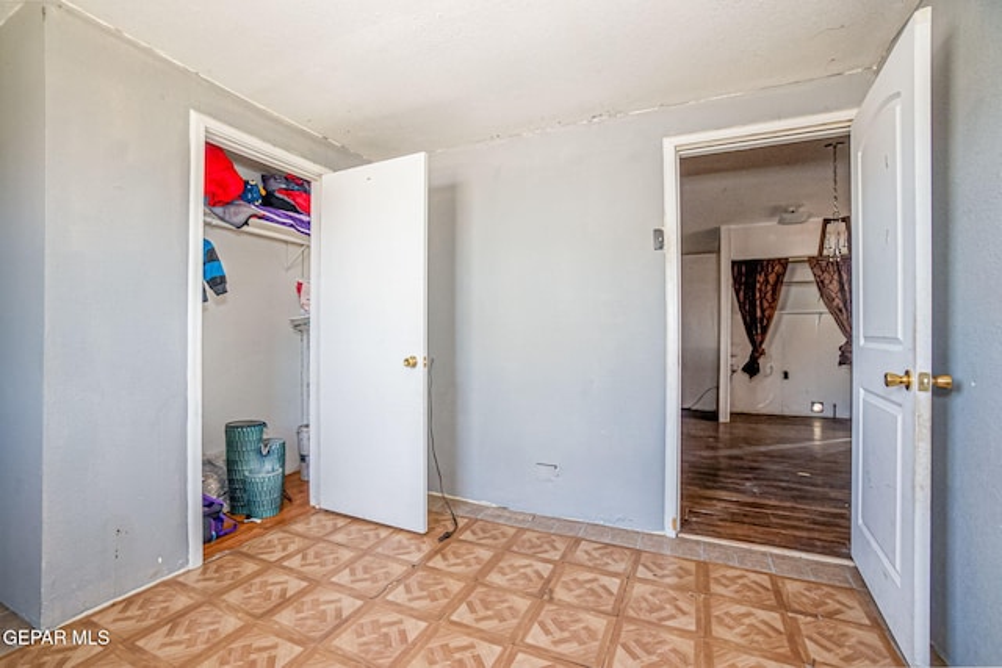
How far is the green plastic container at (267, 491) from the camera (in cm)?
258.0
